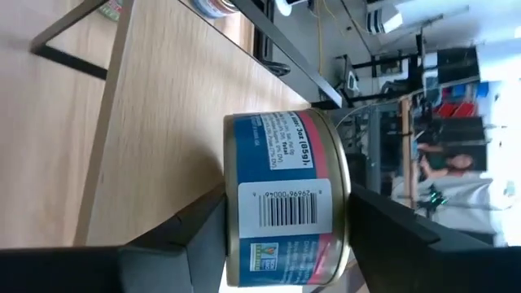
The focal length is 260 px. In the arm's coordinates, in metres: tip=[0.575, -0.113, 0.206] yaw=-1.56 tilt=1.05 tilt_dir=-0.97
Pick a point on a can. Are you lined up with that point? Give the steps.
Can: at (286, 199)
Where the gripper would land if it went straight down: (186, 190)
Offset right in the picture ~ -0.018 m (measured parallel to the ground, though from here the point appears right of the landing spot)
Offset up in the picture ~ -0.002 m
Picture right, in the arm's axes = (cos(yaw), sin(yaw)) = (cos(-1.56), sin(-1.56)) = (0.011, -1.000)
Picture up, in the arm's axes = (-sin(yaw), cos(yaw)) = (1.000, 0.011)
Move = offset right * picture right + offset up * picture up = -0.018 * (0.011, -1.000) + (-0.002) * (1.000, 0.011) = (-0.002, 0.018) m
New position = tip + move = (0.575, -0.113) + (-0.002, 0.018) = (0.573, -0.095) m
Distance to move = sqrt((-0.002)**2 + 0.018**2) = 0.018 m
Lined up (within 0.02 m)? 0.018 < 0.02, so yes
